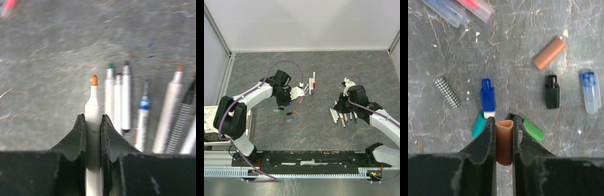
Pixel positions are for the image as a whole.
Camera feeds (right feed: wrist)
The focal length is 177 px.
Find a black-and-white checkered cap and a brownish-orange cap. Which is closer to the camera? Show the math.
Black-and-white checkered cap: pixel (447, 92), depth ~ 17.9 cm
Brownish-orange cap: pixel (550, 53), depth ~ 15.6 cm
Depths: 15.6 < 17.9
Closer: brownish-orange cap
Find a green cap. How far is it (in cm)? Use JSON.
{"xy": [533, 130], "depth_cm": 19.3}
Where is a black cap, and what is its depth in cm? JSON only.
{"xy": [552, 92], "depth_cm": 16.9}
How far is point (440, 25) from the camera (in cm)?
15.8
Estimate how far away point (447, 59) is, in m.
0.172
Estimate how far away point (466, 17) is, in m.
0.150
